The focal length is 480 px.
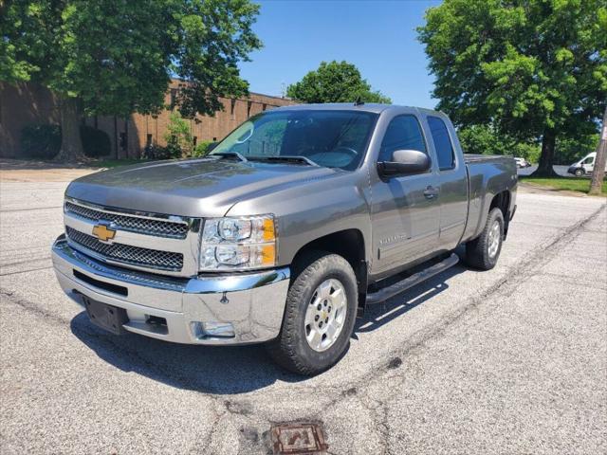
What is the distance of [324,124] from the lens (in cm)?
425

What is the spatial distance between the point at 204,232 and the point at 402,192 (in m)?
1.92

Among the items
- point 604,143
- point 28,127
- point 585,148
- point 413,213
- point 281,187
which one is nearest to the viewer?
point 281,187

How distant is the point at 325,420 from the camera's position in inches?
113

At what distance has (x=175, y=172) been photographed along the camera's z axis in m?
3.61

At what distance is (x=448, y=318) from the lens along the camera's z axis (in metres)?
4.68

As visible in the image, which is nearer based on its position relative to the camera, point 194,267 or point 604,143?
point 194,267

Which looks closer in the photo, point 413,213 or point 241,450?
point 241,450

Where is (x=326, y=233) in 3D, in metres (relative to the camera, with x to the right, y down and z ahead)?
(0.16, 0.04, 3.28)

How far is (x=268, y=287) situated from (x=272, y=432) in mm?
816

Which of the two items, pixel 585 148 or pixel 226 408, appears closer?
pixel 226 408

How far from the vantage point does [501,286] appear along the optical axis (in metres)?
5.82

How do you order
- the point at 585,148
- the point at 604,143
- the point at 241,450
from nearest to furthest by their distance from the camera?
the point at 241,450 → the point at 604,143 → the point at 585,148

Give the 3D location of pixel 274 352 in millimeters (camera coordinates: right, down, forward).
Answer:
(-192, 829, 3201)

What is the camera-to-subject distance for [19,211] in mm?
9773

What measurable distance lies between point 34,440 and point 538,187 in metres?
24.6

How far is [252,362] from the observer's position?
360 cm

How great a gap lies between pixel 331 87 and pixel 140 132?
21678 millimetres

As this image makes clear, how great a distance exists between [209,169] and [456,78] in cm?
2793

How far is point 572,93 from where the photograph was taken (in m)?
25.2

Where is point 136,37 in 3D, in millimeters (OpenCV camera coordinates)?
(-7455, -8469, 21438)

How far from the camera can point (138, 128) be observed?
121ft

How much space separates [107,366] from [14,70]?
2105cm
